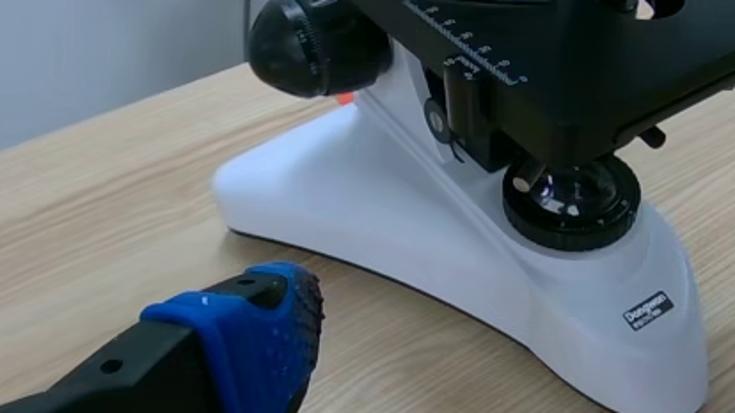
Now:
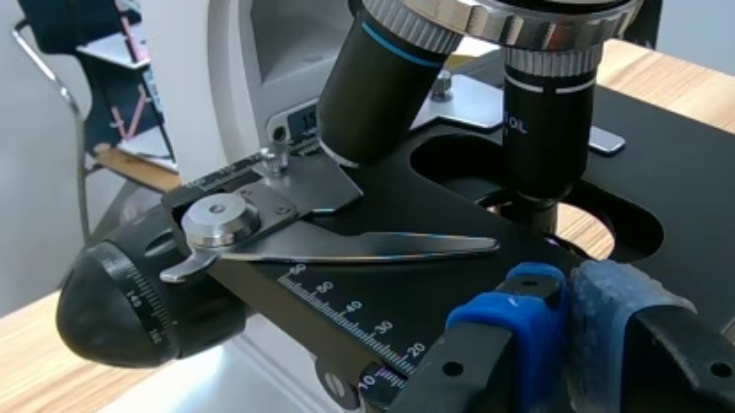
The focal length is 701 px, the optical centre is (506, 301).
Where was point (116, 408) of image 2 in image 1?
[276, 142]
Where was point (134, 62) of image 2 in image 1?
out of view
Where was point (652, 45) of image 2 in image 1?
out of view
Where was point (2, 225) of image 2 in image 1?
[178, 37]
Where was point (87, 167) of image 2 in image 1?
out of view
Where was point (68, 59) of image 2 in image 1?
out of view
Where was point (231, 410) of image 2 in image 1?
[360, 152]
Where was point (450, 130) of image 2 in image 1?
out of view
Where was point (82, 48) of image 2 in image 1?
out of view
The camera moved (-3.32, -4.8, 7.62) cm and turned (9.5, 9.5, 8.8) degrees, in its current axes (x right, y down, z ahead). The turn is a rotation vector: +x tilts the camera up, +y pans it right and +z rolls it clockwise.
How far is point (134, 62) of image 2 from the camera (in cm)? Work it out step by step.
In image 1: out of view, so can't triangulate
Depth ≈ 99.3 cm
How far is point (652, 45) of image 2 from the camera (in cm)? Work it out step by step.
In image 1: out of view, so can't triangulate
Depth ≈ 180.6 cm
